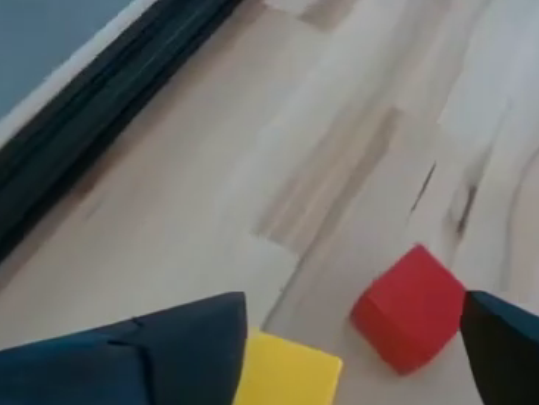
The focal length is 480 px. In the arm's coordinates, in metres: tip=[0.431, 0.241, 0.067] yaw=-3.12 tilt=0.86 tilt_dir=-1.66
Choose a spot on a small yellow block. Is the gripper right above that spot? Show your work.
Small yellow block: at (282, 395)
Spot straight below the gripper: (334, 350)
Offset right in the image ≈ -0.014 m
Offset up in the image ≈ -0.013 m
Image right, in the arm's axes = (cos(yaw), sin(yaw)) = (cos(-3.12), sin(-3.12)) = (-1.000, -0.022)
Image up, in the arm's axes = (-sin(yaw), cos(yaw)) = (0.022, -1.000)
Move = offset right × image right + offset up × image up = -0.014 × (-1.000, -0.022) + (-0.013) × (0.022, -1.000) = (0.014, 0.013) m
Target = tip + move = (0.431, 0.241) + (0.014, 0.013) = (0.445, 0.254) m
Distance to move = √(0.014² + 0.013²) = 0.019 m
Lined up (within 0.02 m)? 0.019 < 0.02, so yes
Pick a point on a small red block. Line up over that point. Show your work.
Small red block: at (408, 308)
Spot straight below the gripper: (334, 350)
Offset right in the image ≈ 0.027 m
Offset up in the image ≈ 0.016 m
Image right, in the arm's axes = (cos(yaw), sin(yaw)) = (cos(-3.12), sin(-3.12)) = (-1.000, -0.022)
Image up, in the arm's axes = (-sin(yaw), cos(yaw)) = (0.022, -1.000)
Move = offset right × image right + offset up × image up = 0.027 × (-1.000, -0.022) + 0.016 × (0.022, -1.000) = (-0.027, -0.017) m
Target = tip + move = (0.431, 0.241) + (-0.027, -0.017) = (0.404, 0.224) m
Distance to move = √((-0.027)² + (-0.017)²) = 0.032 m
Lined up before the move (within 0.02 m)? 0.032 ≥ 0.02, so no
